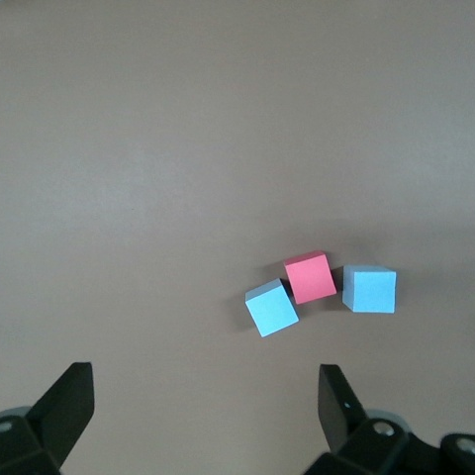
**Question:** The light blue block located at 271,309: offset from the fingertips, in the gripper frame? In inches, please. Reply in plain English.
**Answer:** The hand-frame displacement from the fingertips to the light blue block located at 271,309 is 2.8 in right, 2.8 in down and 15.5 in forward.

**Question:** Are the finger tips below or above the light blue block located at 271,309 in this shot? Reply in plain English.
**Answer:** The finger tips appear below the light blue block located at 271,309 in the shot.

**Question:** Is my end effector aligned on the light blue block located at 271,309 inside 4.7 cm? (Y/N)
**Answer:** N

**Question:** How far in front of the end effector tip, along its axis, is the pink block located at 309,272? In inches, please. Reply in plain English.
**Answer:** The forward offset of the pink block located at 309,272 from the gripper's fingertips along the tool axis is 15.4 in.

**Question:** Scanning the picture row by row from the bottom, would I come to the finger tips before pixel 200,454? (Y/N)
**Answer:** N.

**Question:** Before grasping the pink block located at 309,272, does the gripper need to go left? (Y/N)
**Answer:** N

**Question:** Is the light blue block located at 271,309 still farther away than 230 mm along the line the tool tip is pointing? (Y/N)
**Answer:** Y

